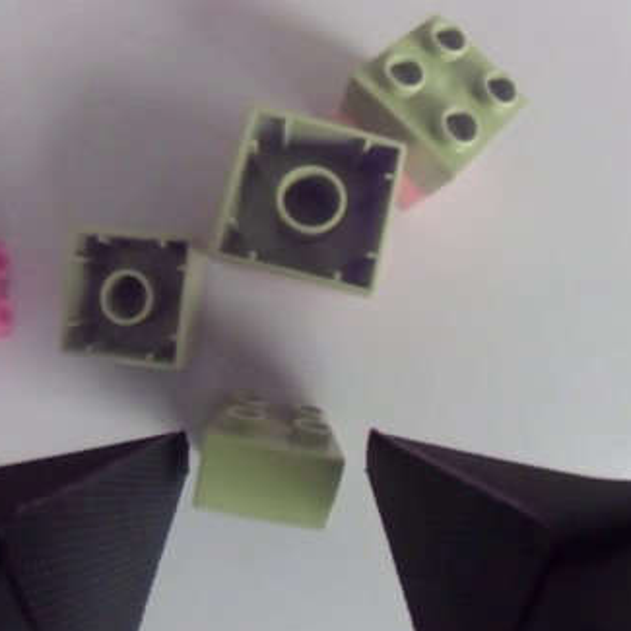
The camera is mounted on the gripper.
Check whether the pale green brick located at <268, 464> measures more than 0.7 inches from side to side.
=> yes
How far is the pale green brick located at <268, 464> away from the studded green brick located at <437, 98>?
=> approximately 3 inches
